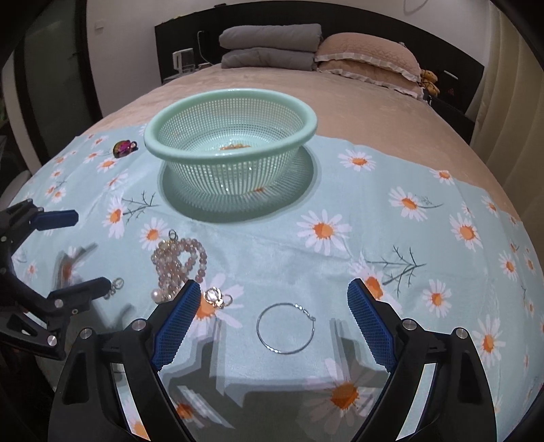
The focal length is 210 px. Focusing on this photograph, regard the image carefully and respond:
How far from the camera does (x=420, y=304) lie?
147 millimetres

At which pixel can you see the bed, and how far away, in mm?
(374, 102), 550 mm

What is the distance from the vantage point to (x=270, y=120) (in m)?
0.30

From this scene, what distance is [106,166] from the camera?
0.29 meters

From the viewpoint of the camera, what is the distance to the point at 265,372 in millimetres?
120

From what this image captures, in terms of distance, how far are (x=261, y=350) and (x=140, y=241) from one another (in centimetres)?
16.3

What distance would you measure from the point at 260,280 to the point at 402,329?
4.84 inches

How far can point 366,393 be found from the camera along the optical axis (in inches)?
4.09

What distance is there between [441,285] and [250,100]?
0.35 meters

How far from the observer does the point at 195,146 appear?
0.964 feet

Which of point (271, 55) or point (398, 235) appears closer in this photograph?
point (398, 235)

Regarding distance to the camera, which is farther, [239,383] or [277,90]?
[277,90]

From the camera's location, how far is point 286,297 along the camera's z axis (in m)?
0.16

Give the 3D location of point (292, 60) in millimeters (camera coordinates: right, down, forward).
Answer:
(126, -974, 942)

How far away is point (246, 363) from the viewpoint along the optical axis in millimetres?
125

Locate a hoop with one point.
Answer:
[285, 327]

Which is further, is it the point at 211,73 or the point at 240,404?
the point at 211,73

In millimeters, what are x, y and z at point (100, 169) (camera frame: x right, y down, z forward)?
(-318, -107, 283)

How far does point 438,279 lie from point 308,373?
6.23 inches
